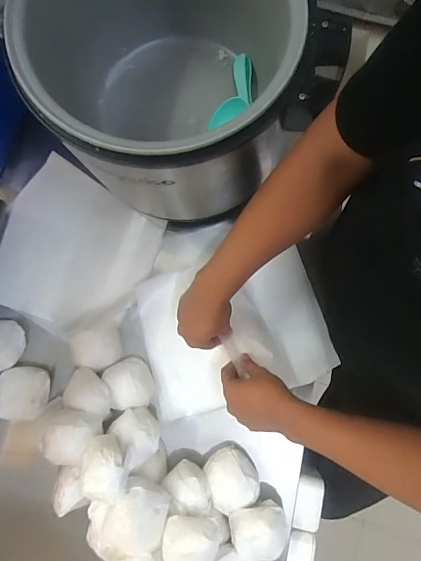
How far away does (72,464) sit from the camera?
63.0 cm

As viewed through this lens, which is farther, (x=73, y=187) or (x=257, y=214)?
(x=73, y=187)

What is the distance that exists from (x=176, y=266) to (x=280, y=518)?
0.539 metres

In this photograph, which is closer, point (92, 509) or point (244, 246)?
point (244, 246)

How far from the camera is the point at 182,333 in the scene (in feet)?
1.921

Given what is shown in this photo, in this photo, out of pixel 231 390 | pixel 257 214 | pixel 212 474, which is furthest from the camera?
pixel 212 474

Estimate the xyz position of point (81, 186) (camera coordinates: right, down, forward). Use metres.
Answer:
(-0.255, -0.190, 0.748)

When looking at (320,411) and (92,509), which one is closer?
(320,411)

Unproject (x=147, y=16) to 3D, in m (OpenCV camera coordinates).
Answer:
(-0.107, -0.448, 0.602)

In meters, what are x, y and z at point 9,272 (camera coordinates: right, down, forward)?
(-0.376, -0.021, 0.735)

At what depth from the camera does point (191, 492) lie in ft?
2.022

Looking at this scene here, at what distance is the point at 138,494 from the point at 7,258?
0.469m

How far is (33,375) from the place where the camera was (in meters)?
0.678

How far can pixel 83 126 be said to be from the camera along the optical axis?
0.411 meters

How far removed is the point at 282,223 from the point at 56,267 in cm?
50.6

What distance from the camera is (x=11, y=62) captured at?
0.420 m

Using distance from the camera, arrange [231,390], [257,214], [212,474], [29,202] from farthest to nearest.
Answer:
[29,202], [212,474], [231,390], [257,214]

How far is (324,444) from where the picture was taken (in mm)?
483

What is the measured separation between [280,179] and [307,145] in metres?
0.053

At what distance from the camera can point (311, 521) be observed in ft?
2.183

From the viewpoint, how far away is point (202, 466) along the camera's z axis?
0.676 meters

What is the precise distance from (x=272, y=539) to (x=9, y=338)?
20.59 inches

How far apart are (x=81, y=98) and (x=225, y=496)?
738 millimetres
